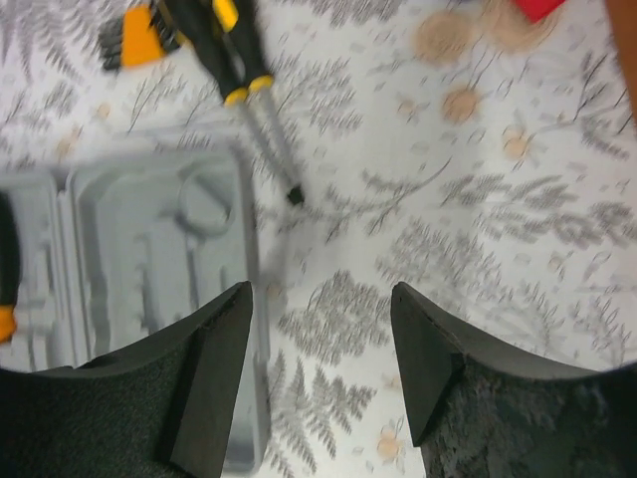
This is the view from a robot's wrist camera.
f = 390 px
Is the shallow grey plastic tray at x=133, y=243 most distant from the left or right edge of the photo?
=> right
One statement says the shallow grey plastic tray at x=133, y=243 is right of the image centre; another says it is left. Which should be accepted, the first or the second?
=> the second
